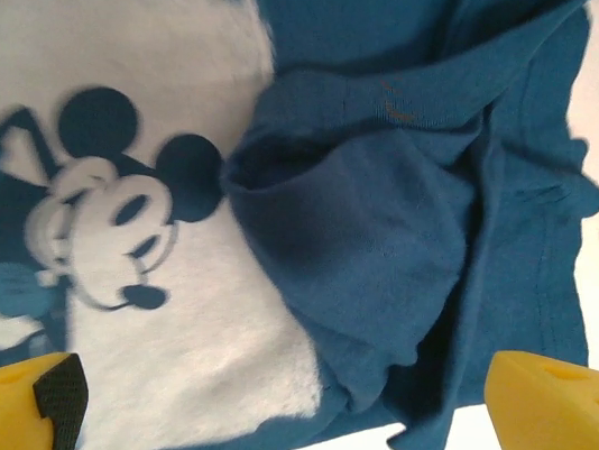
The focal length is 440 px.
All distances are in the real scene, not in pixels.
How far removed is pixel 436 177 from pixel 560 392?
0.105 m

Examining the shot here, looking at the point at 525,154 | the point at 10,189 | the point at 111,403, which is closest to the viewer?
the point at 10,189

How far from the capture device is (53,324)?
0.482 ft

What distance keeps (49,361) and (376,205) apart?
10.8cm

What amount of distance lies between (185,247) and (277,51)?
7.7 centimetres

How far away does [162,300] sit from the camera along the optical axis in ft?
0.521

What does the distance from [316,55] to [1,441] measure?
0.143 m

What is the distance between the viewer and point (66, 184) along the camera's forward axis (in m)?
0.140

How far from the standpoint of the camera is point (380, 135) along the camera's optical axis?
0.523ft

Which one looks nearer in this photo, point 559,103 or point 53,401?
point 53,401

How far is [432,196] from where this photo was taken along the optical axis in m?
0.161

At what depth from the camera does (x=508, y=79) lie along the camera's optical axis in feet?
0.572

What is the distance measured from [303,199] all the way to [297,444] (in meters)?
0.117

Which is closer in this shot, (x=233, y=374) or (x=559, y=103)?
(x=233, y=374)

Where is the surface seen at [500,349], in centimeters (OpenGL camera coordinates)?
(10.1, -6.2, -22.7)

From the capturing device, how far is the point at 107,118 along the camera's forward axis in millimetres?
138

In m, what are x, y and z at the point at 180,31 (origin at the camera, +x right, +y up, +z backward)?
(-0.040, 0.064, -0.142)

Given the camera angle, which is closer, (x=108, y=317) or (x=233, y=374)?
(x=108, y=317)

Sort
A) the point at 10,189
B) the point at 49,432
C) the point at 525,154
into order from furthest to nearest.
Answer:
1. the point at 525,154
2. the point at 10,189
3. the point at 49,432

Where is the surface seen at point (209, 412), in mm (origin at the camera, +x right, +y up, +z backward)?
(-36, -74, -174)

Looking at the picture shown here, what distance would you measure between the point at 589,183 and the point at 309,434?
6.72 inches

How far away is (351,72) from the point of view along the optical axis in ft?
0.547

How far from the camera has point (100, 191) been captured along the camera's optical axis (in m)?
0.144
